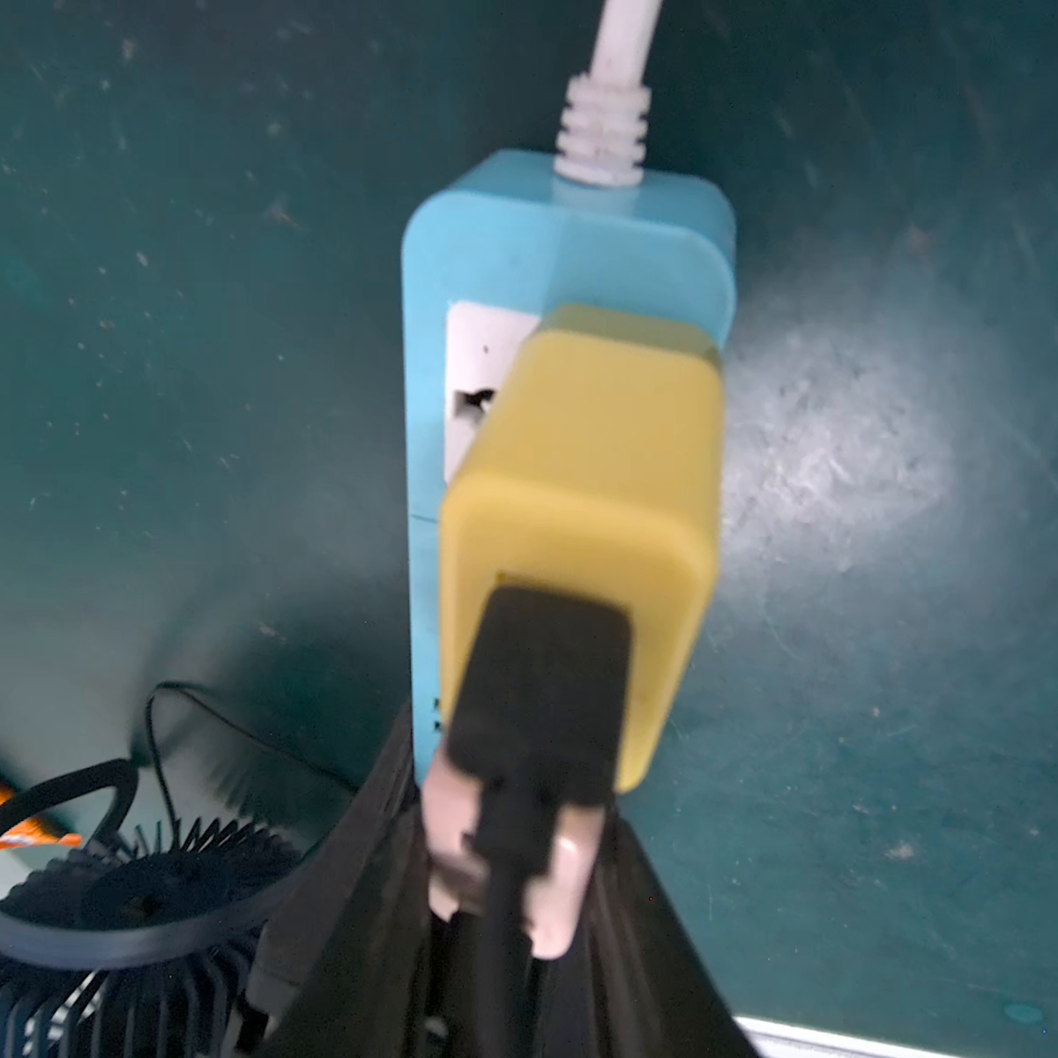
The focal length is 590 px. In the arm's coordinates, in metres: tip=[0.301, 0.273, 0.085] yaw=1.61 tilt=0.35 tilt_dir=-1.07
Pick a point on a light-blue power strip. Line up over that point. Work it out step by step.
Light-blue power strip: pixel (519, 244)
Going straight down, the gripper lands at: (586, 555)
Gap right in the picture ≈ -0.011 m
Gap up in the picture ≈ 0.077 m
Picture right, in the arm's axes = (cos(yaw), sin(yaw)) = (cos(1.61), sin(1.61)) = (-0.039, 0.999)
Picture up, in the arm's axes = (-sin(yaw), cos(yaw)) = (-0.999, -0.039)
Move = gap right × picture right + gap up × picture up = -0.011 × (-0.039, 0.999) + 0.077 × (-0.999, -0.039) = (-0.076, -0.014) m
Target = tip + move = (0.301, 0.273) + (-0.076, -0.014) = (0.225, 0.259) m
Length of the move = √((-0.076)² + (-0.014)²) = 0.077 m
Lined up before moving (within 0.02 m)? 0.077 ≥ 0.02, so no
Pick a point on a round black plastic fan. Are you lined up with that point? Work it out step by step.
Round black plastic fan: pixel (108, 964)
Going straight down, the gripper lands at: (586, 555)
Gap right in the picture ≈ -0.134 m
Gap up in the picture ≈ -0.137 m
Picture right, in the arm's axes = (cos(yaw), sin(yaw)) = (cos(1.61), sin(1.61)) = (-0.039, 0.999)
Picture up, in the arm's axes = (-sin(yaw), cos(yaw)) = (-0.999, -0.039)
Move = gap right × picture right + gap up × picture up = -0.134 × (-0.039, 0.999) + (-0.137) × (-0.999, -0.039) = (0.142, -0.129) m
Target = tip + move = (0.301, 0.273) + (0.142, -0.129) = (0.443, 0.144) m
Length of the move = √(0.142² + (-0.129)²) = 0.192 m
Lined up (within 0.02 m)? 0.192 ≥ 0.02, so no
